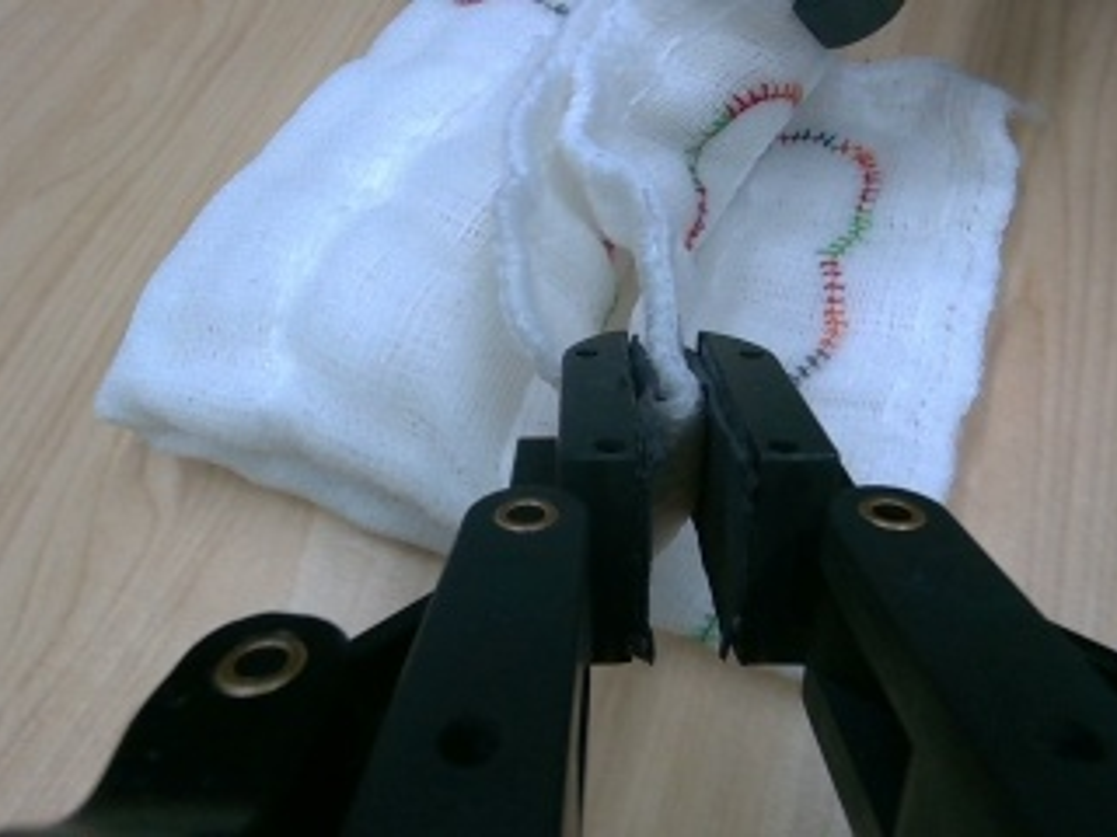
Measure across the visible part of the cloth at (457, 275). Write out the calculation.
True size ≈ 16.2 cm
Endpoints: (158, 275), (996, 275)
Apparent size = 996 − 158 = 838 px
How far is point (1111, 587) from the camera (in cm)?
13.1
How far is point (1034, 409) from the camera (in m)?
0.146
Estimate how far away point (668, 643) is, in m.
0.129
